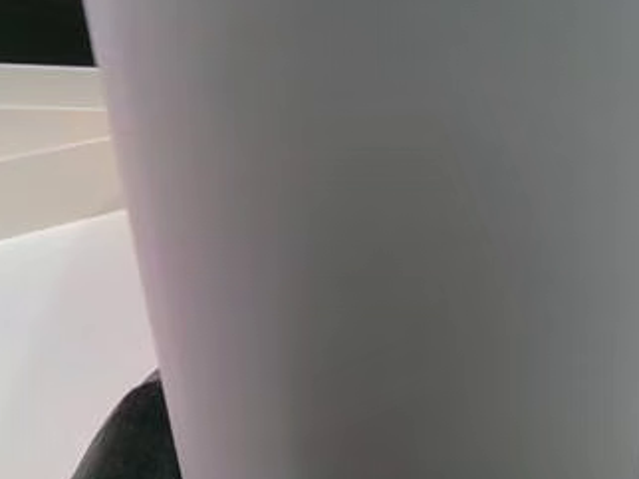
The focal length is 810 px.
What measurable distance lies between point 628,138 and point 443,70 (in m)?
0.015

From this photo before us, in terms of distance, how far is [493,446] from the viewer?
1.99 inches

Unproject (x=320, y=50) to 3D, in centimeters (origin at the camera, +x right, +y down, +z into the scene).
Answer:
(0.0, -1.0, 4.5)

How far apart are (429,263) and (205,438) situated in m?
0.020

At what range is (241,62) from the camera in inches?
1.85

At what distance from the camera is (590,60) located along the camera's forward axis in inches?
1.90

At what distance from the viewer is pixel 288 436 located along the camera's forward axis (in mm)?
51

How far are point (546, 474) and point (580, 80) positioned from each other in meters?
0.025

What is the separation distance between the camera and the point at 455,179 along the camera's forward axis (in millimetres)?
47

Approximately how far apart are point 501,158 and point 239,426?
0.078 ft

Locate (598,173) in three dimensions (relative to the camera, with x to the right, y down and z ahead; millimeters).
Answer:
(17, -4, 51)

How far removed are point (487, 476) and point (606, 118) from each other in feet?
0.077

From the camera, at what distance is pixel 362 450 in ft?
0.166

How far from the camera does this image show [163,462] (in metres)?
0.063

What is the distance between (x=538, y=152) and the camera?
4.8 centimetres

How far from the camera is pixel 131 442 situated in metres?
0.065

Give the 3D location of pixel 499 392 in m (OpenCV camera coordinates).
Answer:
(0.011, 0.010, 0.051)
